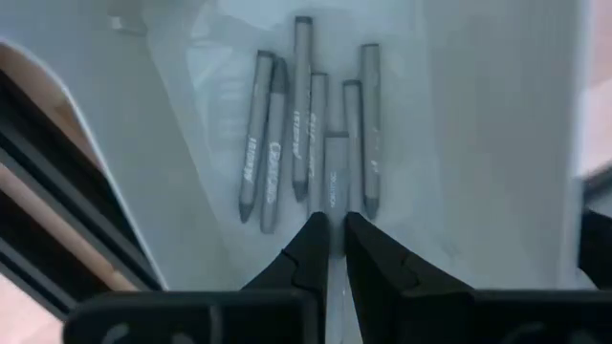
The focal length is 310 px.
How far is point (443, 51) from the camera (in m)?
0.149
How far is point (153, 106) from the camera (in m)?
0.140
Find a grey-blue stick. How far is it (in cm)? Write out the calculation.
Location: (260, 96)
Opposite edges: (244, 222), (266, 51)
Span in pixels = √((266 - 244)² + (222 - 51)²) = 172 px
Real span ≈ 9.1 cm
Depth = focal length × real span / span in pixels = 310 × 9.1 / 172 = 16.4 cm
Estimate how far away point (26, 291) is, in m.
0.176
